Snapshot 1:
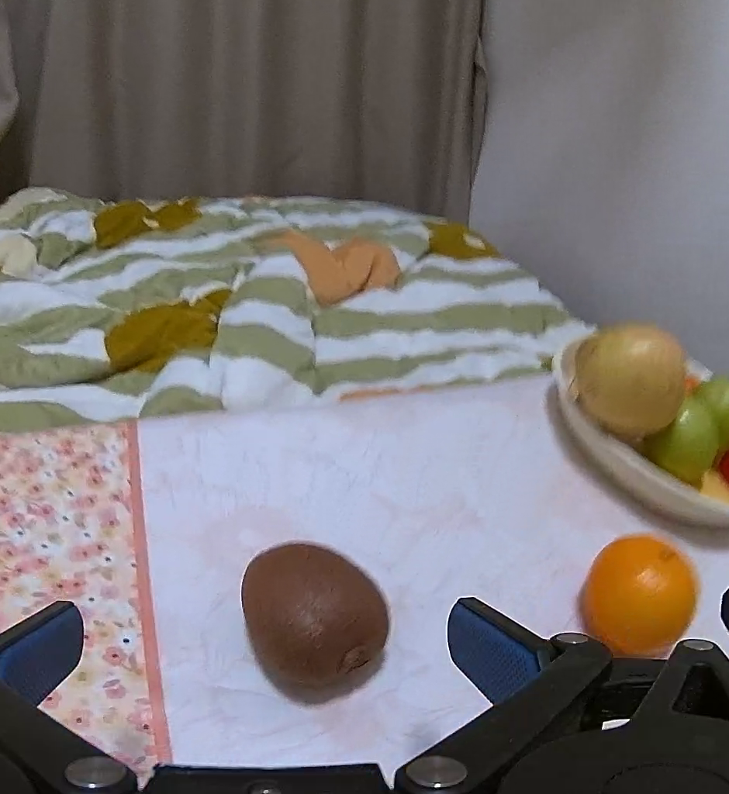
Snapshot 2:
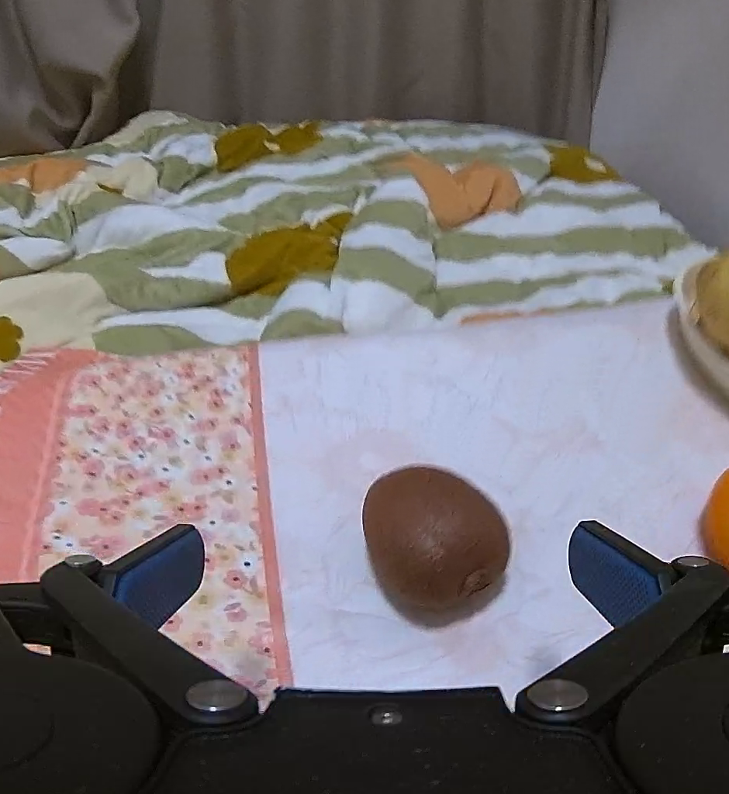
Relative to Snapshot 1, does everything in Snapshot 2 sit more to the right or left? Right
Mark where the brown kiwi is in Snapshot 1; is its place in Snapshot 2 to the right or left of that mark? Right
